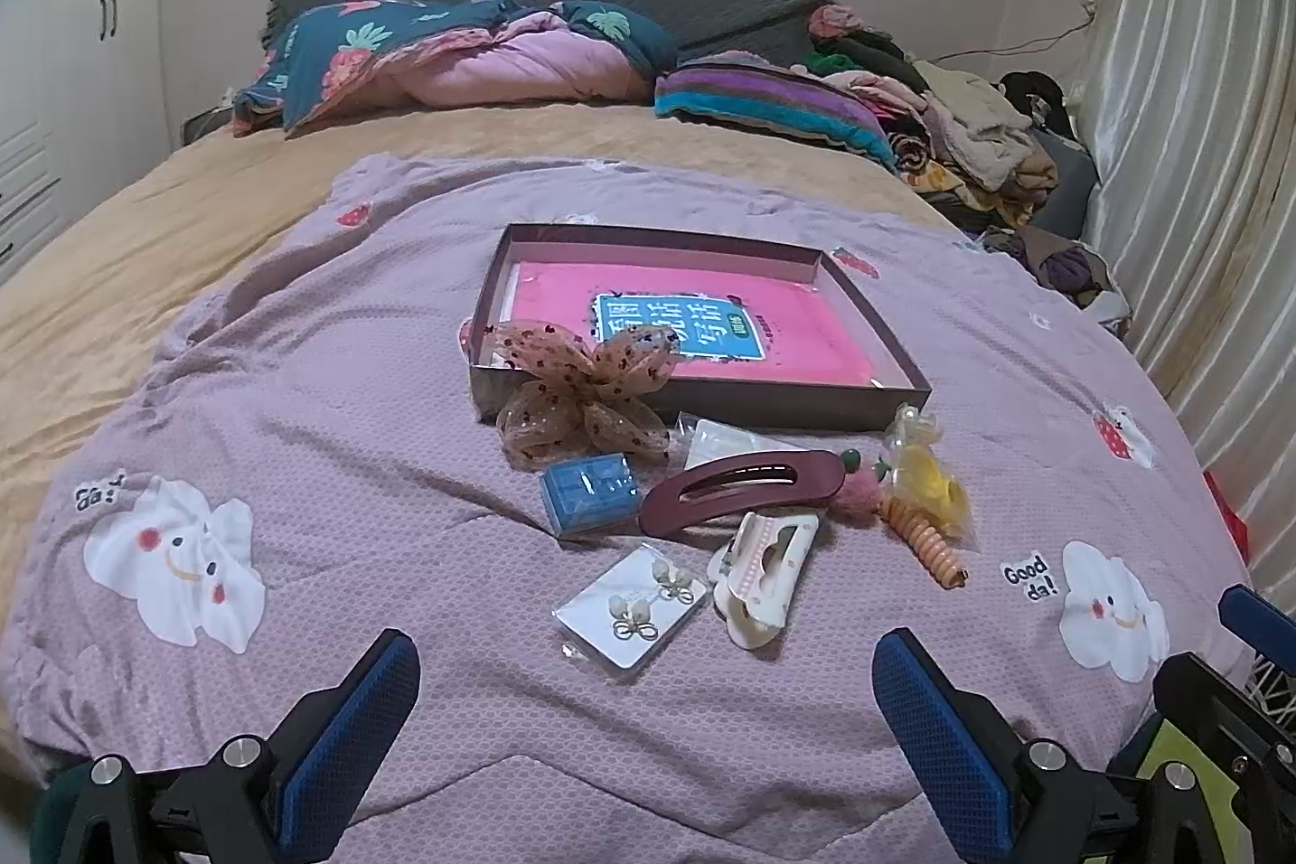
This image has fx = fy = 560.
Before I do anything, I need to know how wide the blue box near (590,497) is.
4.7 cm
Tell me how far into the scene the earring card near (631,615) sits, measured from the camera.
23.3 cm
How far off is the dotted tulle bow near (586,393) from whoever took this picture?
28.6 cm
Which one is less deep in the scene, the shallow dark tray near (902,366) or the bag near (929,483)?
the bag
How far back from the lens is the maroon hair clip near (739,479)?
28.2 cm
